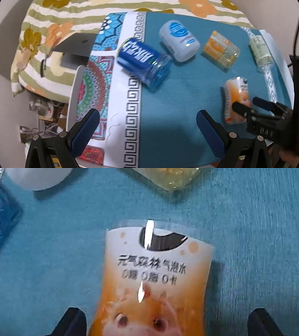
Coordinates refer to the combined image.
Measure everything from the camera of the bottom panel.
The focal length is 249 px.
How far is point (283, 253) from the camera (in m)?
0.15
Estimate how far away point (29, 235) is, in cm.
19.2
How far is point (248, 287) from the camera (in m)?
0.15
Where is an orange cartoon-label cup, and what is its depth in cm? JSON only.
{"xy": [150, 314], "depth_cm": 10.3}
